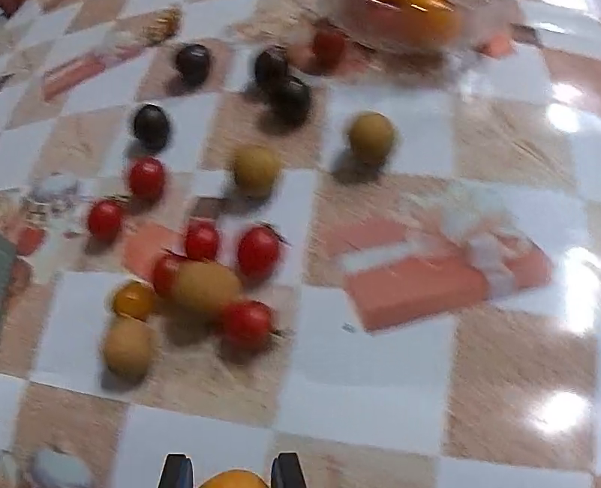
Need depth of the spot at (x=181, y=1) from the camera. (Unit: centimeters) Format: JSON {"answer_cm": 35.5}
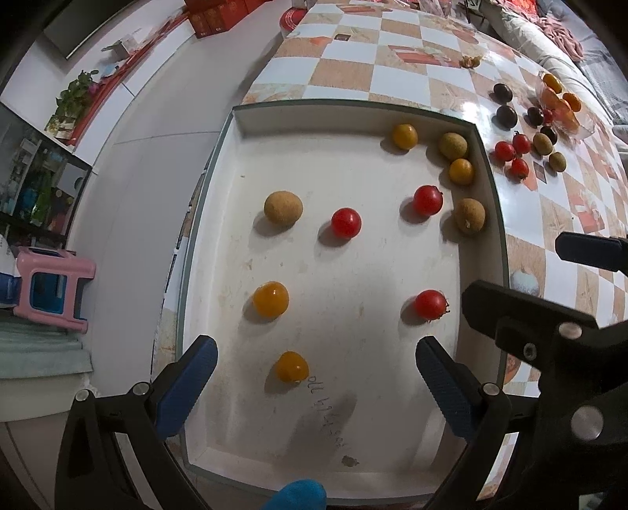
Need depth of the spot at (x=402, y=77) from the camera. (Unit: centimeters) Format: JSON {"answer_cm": 20.2}
